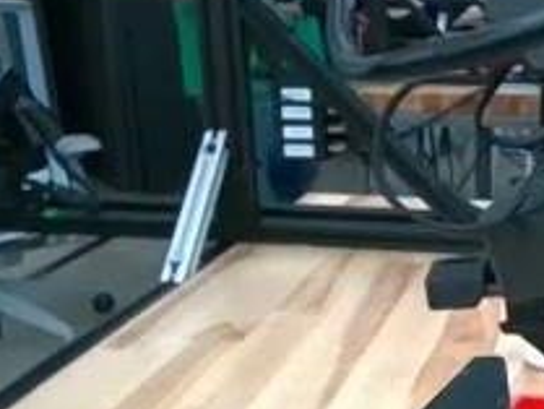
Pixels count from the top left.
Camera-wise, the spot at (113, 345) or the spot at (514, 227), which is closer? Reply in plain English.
In this photo, of the spot at (113, 345) and the spot at (514, 227), the one closer to the camera is the spot at (514, 227).

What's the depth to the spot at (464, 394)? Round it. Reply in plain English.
The range from the camera to the spot at (464, 394) is 9 centimeters.

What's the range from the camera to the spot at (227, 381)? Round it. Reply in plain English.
In camera coordinates, the spot at (227, 381) has a depth of 55 centimeters.

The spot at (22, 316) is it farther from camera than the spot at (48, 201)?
Yes.

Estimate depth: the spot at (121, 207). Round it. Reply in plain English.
The distance between the lens and the spot at (121, 207) is 92 centimeters.

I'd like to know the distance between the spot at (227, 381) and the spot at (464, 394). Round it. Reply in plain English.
Straight-line distance, the spot at (227, 381) to the spot at (464, 394): 47 centimeters.

